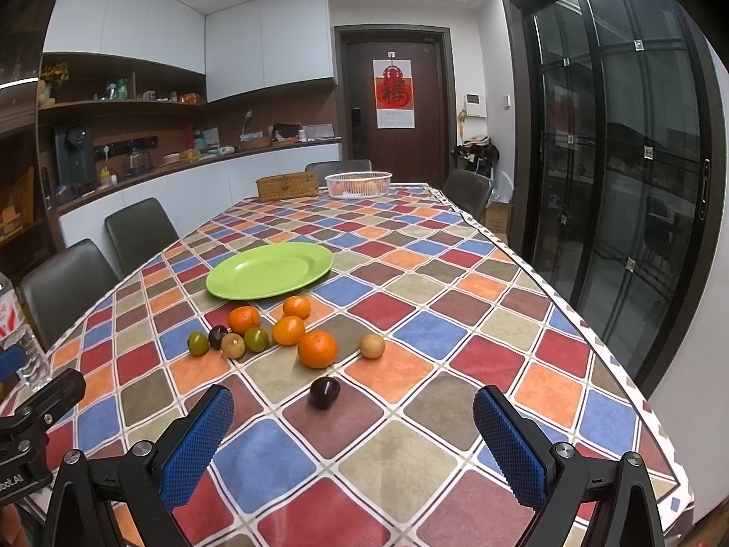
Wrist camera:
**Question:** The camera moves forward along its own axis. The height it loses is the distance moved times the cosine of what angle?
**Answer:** 64 degrees

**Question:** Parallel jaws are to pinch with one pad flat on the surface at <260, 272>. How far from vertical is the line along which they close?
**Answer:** 2 degrees

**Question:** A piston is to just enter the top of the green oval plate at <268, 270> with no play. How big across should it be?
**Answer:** 19.1 cm

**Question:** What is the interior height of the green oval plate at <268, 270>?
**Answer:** 1.5 cm

